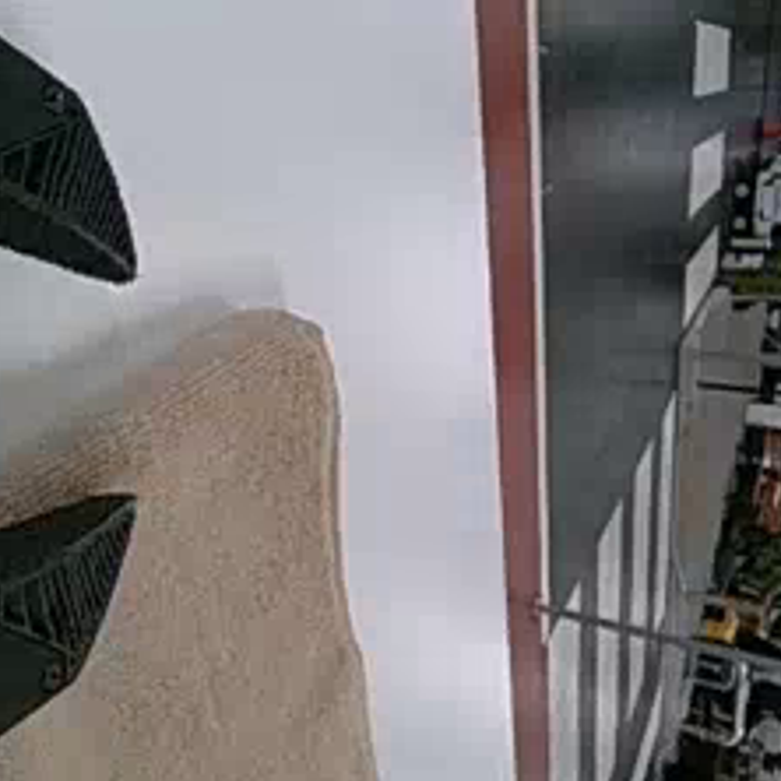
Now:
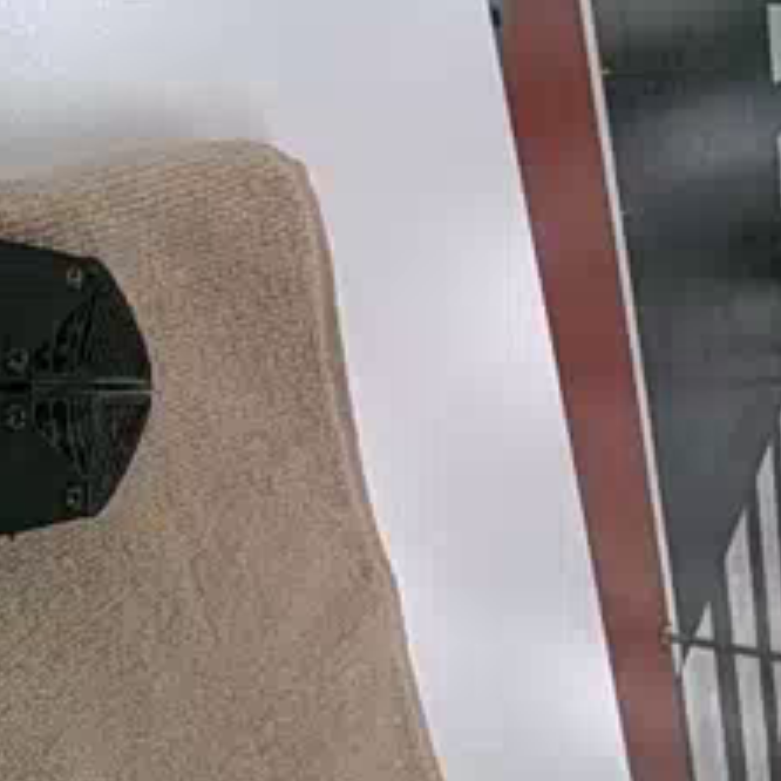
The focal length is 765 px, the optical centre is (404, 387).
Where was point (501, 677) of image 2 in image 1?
[403, 492]
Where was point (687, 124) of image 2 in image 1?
[612, 119]
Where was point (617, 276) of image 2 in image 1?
[530, 252]
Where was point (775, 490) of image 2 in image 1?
[651, 489]
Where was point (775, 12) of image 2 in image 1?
[703, 30]
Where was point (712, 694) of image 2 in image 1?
[572, 670]
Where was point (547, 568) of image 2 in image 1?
[456, 403]
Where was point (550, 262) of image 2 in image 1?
hidden
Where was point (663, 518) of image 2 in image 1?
[546, 494]
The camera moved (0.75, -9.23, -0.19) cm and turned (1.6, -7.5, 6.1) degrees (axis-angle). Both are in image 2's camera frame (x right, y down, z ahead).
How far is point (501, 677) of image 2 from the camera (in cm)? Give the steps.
Same point in image 1: (403, 492)
Lens distortion: small
Corrected for the turn = (403, 492) rotated by (-1.6, 7.5, -6.1) degrees = (516, 509)
Shift in y = 509 - 677 = -168 px
Pixels from centre = 509 - 387 = 122 px
Depth = (focal length · move down - pixels from centre · move ahead) / shift = (765 · (-9.23) - 122 · (-0.19)) / (-168) = (-7060.95 - (-23.18)) / (-168) = -7037.77 / (-168) = 41.9 cm
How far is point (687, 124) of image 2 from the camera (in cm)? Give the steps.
Same point in image 1: (612, 119)
Lens distortion: small
Corrected for the turn = (612, 119) rotated by (-1.6, 7.5, -6.1) degrees = (691, 105)
Shift in y = 105 - 124 = -19 px
Pixels from centre = 105 - 387 = -282 px
Depth = (focal length · move down - pixels from centre · move ahead) / shift = (765 · (-9.23) - (-282) · (-0.19)) / (-19) = (-7060.95 - 53.58) / (-19) = -7114.53 / (-19) = 374.4 cm
